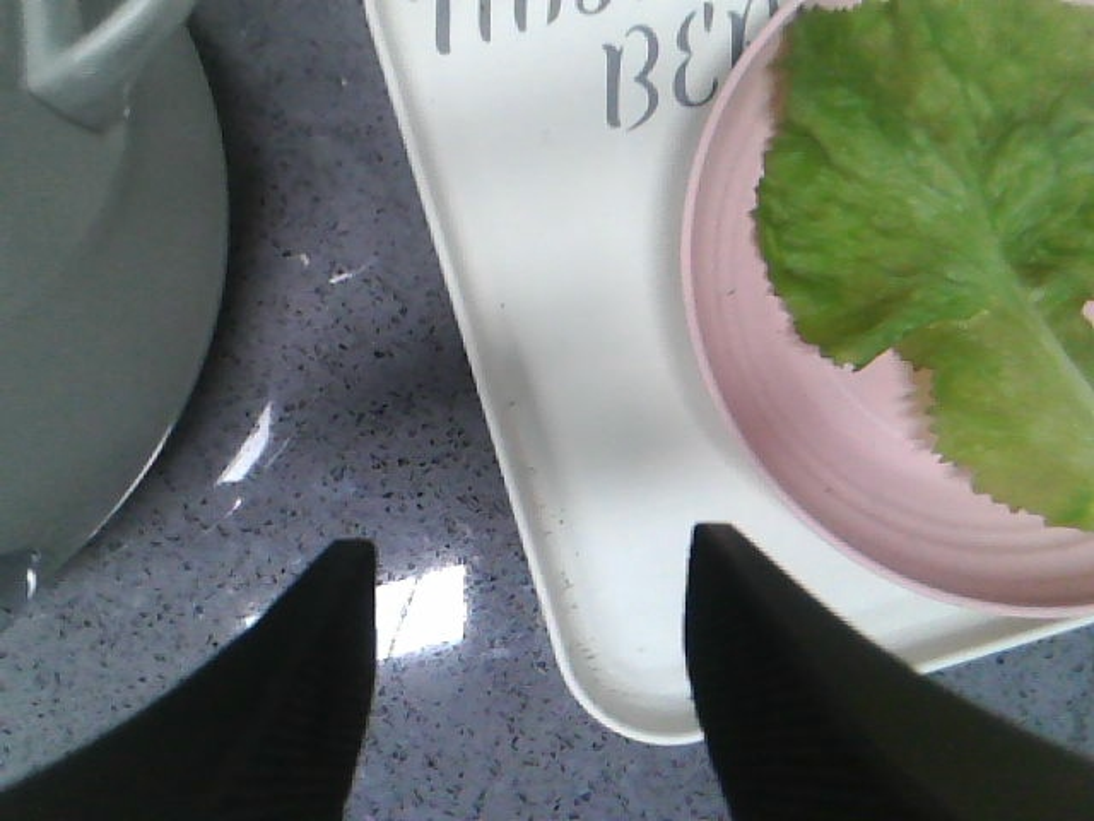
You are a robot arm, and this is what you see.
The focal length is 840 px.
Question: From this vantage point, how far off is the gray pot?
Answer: About 6.7 inches.

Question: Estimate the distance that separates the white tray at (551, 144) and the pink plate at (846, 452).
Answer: About 5.1 inches.

